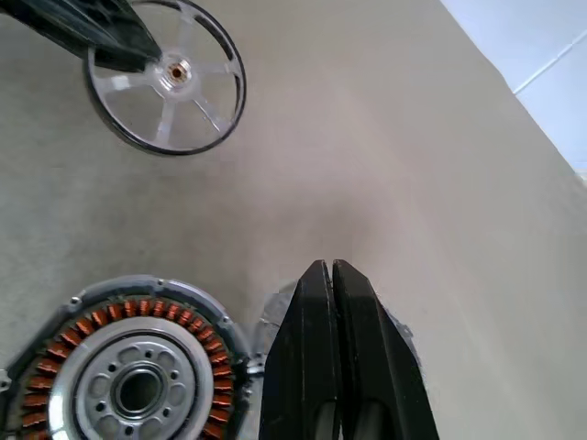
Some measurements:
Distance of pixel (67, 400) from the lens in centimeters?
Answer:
12.2
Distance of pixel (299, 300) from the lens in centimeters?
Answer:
7.7
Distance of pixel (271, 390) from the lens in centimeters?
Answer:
6.3
